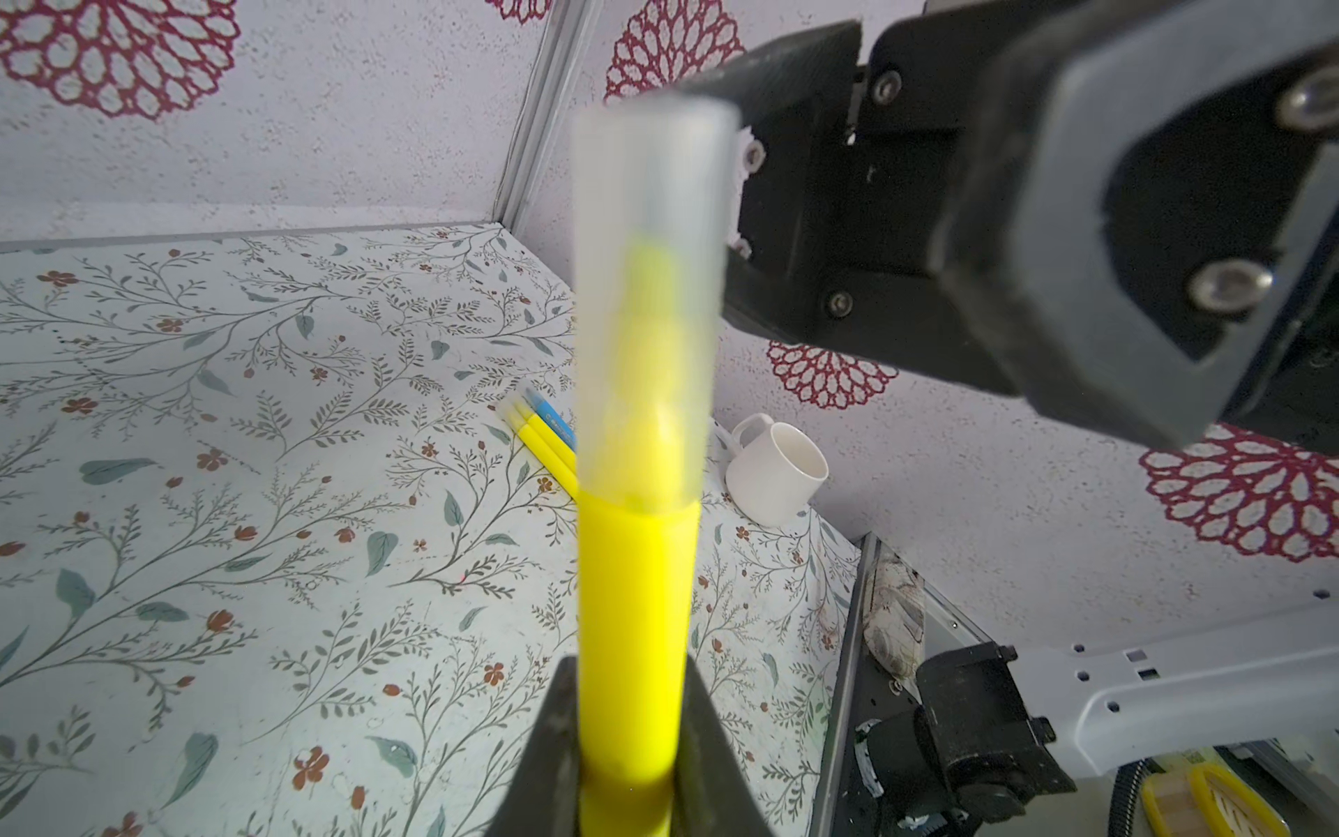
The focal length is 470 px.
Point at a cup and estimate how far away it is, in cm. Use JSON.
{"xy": [778, 466], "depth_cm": 52.0}
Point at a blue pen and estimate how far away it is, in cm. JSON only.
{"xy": [541, 405], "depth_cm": 48.6}
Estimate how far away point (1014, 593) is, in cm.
60.8
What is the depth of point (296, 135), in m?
0.482
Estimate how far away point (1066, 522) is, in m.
0.553
